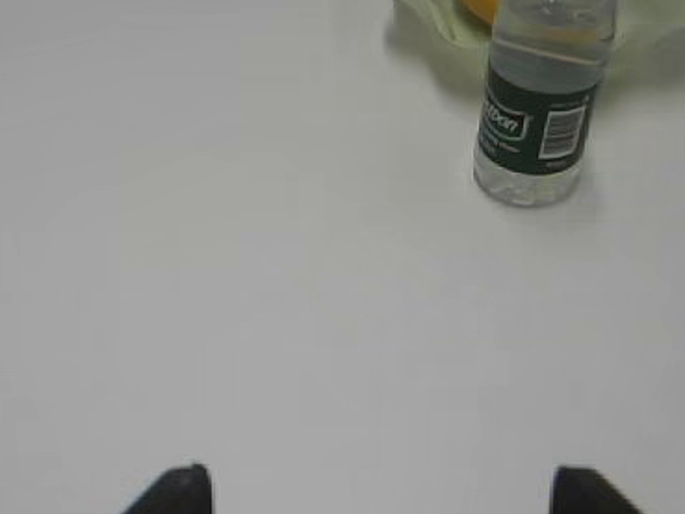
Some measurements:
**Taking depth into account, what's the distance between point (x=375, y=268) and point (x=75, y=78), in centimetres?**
My estimate is 24.2 centimetres.

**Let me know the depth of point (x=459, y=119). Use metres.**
Looks like 0.551 metres.

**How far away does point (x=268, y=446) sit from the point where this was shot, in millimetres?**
Estimated at 394 millimetres.

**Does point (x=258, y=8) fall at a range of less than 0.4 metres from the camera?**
No.

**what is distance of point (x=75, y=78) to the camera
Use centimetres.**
57.6 centimetres or so.

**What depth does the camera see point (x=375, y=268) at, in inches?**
18.4 inches from the camera.

